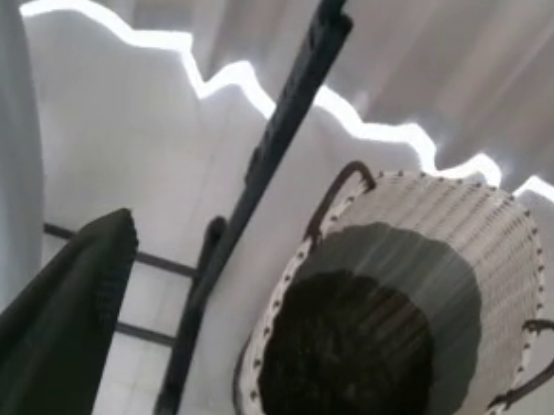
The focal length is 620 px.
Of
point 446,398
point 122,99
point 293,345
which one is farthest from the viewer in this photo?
point 122,99

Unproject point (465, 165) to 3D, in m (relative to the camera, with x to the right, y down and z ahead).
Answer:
(0.506, -0.111, 1.605)

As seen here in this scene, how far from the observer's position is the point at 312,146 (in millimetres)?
1444

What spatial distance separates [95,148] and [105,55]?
24.8 cm

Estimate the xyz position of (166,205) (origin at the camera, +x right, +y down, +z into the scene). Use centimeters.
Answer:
(-22.2, -0.3, 126.6)

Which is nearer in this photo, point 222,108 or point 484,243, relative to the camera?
point 484,243

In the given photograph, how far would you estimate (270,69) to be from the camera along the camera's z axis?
1.43 m

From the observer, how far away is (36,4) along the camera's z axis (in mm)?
1401

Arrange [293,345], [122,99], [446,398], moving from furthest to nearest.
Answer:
[122,99] → [293,345] → [446,398]

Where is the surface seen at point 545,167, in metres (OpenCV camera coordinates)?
(0.701, -0.104, 1.548)

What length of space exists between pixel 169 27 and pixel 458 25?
2.135 feet

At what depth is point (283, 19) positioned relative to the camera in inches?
51.89

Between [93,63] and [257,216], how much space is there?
1.629 ft

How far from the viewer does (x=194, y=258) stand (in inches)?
48.10

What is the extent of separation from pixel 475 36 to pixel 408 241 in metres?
0.51

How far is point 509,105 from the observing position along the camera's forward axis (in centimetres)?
140.1

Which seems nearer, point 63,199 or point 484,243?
point 484,243

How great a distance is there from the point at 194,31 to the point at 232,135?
0.832 ft

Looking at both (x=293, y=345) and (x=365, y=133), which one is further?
(x=365, y=133)

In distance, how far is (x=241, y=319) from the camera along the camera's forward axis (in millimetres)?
1185

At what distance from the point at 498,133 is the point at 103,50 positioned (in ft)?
3.12

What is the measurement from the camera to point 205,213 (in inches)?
50.73

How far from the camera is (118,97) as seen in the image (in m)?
1.37
